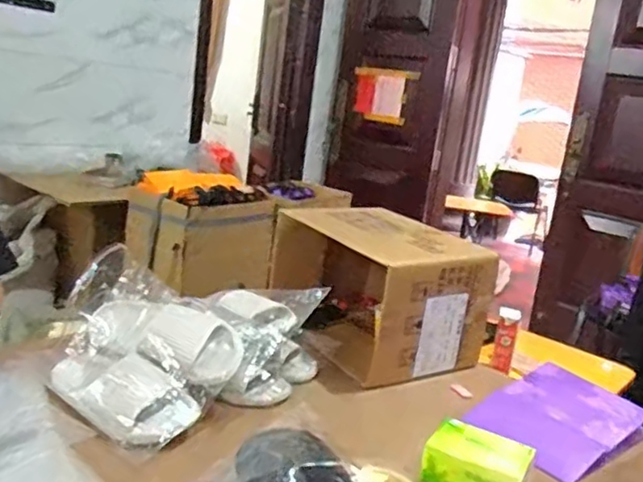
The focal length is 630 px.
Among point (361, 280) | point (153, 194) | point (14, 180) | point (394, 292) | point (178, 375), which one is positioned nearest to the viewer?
point (178, 375)

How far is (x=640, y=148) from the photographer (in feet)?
8.326

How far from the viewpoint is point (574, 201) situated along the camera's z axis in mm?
2760

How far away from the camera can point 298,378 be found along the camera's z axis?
1.089 meters

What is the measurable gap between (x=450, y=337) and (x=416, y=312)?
10.6 cm

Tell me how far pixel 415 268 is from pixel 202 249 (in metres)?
1.188

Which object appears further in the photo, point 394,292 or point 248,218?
point 248,218

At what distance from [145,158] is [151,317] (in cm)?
190.7

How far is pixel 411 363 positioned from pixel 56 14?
86.82 inches

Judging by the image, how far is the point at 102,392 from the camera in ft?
3.003

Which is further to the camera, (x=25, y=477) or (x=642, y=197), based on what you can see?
(x=642, y=197)

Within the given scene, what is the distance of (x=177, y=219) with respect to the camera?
210.8cm

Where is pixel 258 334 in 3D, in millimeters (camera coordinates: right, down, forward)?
(-98, 146, 995)

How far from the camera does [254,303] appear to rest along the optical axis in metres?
1.099

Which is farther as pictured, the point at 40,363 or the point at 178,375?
the point at 40,363

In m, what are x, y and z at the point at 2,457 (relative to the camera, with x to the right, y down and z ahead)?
(-0.378, 0.257, 0.768)

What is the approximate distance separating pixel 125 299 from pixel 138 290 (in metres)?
0.026

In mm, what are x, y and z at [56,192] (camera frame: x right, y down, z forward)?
(-1001, -184, 2433)

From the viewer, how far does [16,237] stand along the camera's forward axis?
2.368 meters

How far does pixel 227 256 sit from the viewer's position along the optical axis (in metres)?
2.084

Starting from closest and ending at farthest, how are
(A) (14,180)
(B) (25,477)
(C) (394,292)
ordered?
1. (B) (25,477)
2. (C) (394,292)
3. (A) (14,180)

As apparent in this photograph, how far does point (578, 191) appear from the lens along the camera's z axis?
9.019 feet

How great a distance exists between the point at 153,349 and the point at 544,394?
64.3 centimetres
